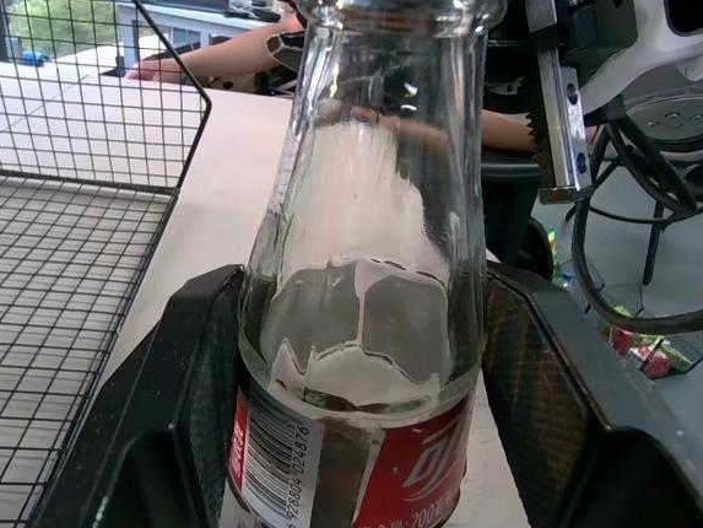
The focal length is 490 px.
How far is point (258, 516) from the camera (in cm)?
8.9
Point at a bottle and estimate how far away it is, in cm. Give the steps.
Pixel: (342, 397)
Opposite edges: (259, 233), (484, 251)
Size in pixels = √((484 − 259)² + (251 − 233)²) = 226 px
True size ≈ 3.7 cm
Distance from the camera = focal length × true size ÷ size in pixels = 490 × 3.7 ÷ 226 = 8.0 cm
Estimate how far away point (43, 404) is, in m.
0.18
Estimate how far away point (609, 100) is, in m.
0.16
